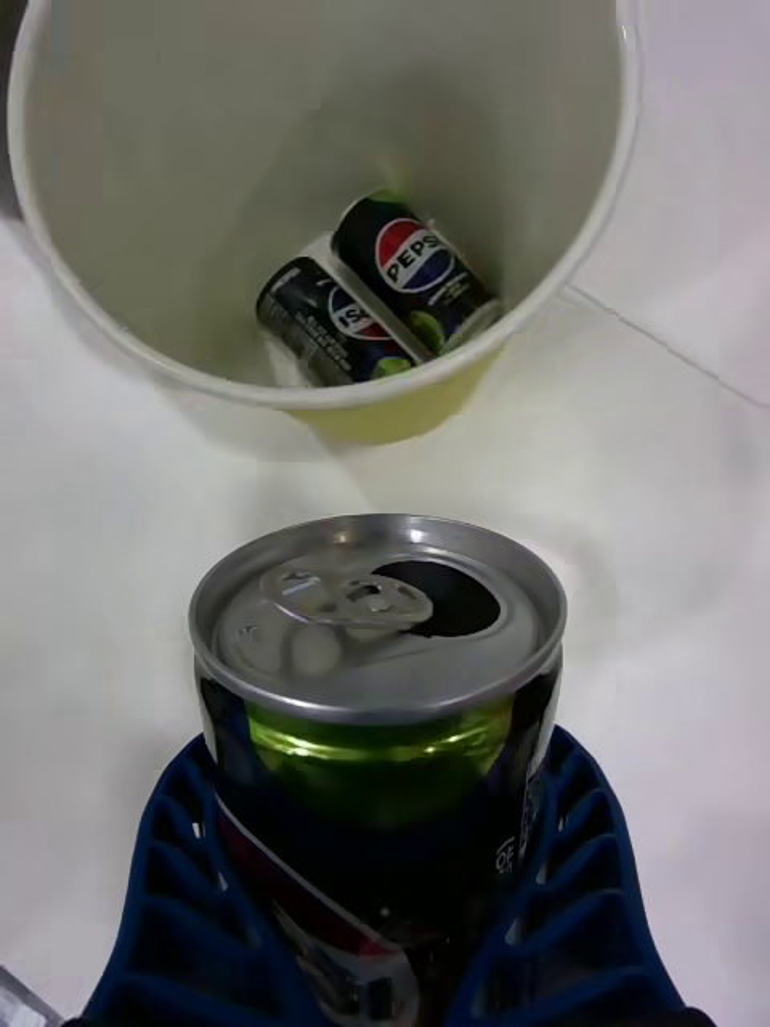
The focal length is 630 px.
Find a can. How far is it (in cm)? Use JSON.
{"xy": [408, 265], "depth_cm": 36.4}
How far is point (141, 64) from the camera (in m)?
0.26
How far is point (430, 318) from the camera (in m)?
0.36
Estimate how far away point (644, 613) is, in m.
0.40
